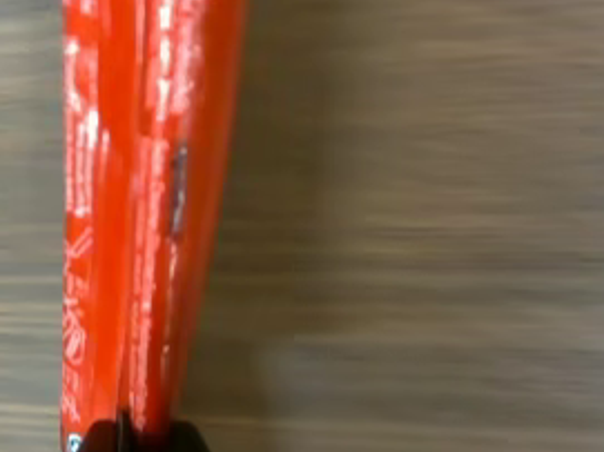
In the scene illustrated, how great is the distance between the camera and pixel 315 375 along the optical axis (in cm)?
11.4

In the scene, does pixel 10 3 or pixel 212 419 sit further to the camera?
pixel 212 419

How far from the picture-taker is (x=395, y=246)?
0.10 meters

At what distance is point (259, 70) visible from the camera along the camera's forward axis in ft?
0.31

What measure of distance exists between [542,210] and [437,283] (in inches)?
0.65

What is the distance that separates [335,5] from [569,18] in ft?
0.09

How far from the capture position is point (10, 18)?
0.09m

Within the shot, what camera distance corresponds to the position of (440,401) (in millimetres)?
114

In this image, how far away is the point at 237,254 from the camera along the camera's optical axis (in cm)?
10.7

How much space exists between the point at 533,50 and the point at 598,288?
0.109 ft

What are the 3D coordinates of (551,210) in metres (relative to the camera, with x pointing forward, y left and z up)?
(0.101, -0.031, 0.002)

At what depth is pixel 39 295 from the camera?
0.367ft

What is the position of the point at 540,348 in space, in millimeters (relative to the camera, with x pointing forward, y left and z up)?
(109, -32, -17)

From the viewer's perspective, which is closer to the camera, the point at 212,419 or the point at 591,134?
the point at 591,134

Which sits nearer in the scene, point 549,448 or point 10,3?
point 10,3

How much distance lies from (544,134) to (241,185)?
3.9 centimetres

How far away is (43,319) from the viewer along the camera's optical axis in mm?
114

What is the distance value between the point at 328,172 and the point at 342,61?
0.01 metres

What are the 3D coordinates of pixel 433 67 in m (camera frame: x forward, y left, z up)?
(0.094, -0.016, 0.020)

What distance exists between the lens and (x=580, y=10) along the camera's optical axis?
3.58 inches
